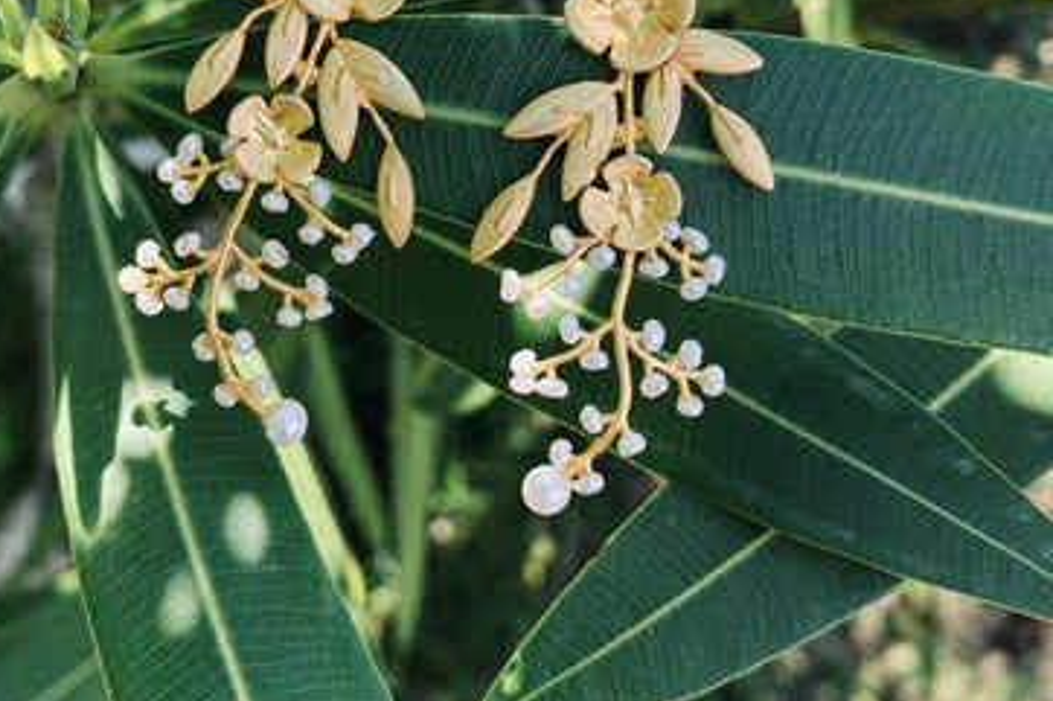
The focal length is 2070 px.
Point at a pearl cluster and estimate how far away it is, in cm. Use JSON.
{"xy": [239, 274], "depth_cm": 21.9}
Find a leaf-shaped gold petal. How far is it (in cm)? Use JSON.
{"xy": [338, 106], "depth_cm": 21.4}
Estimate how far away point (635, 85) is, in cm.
21.4
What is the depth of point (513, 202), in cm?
21.1
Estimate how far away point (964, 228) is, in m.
0.206
